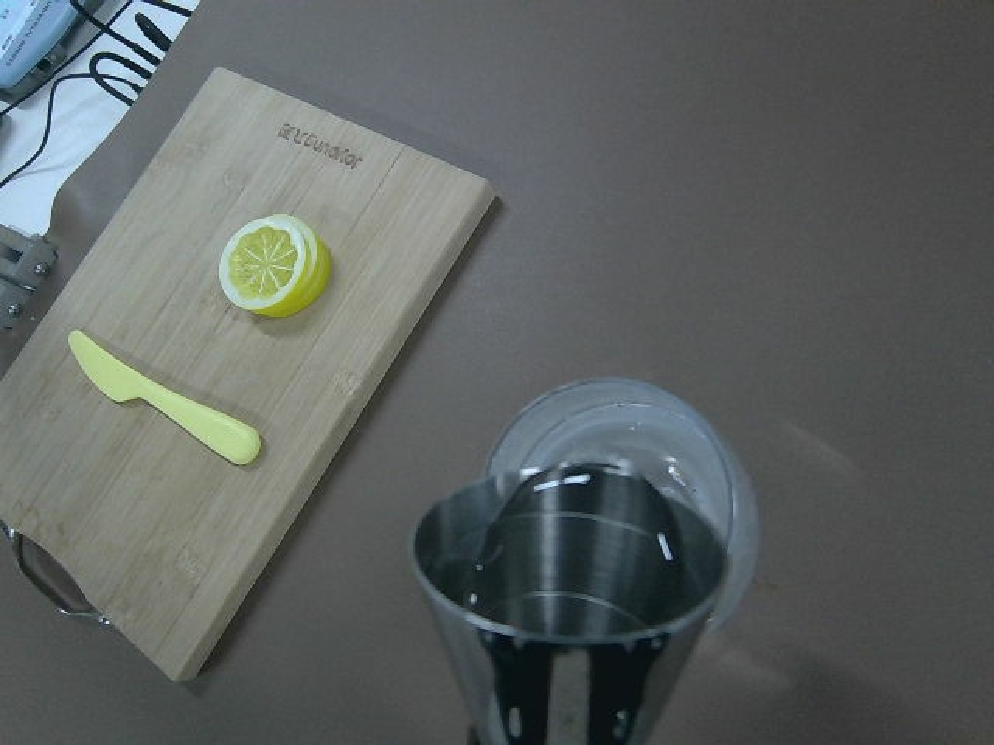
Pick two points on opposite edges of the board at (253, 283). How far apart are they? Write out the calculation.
Real size ≈ 32.2 cm
Endpoints: (70, 573), (354, 124)
Size in pixels = √((354 − 70)² + (573 − 124)²) = 531 px
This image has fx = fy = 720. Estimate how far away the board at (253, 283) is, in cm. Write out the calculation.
Distance from the camera = focal length × real size ÷ size in pixels = 720 × 32.2 ÷ 531 = 43.7 cm
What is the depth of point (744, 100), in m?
0.407
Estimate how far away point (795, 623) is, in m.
0.328
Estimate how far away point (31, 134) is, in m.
0.722
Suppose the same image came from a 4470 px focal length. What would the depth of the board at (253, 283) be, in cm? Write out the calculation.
Distance from the camera = focal length × real size ÷ size in pixels = 4470 × 32.2 ÷ 531 = 271.1 cm
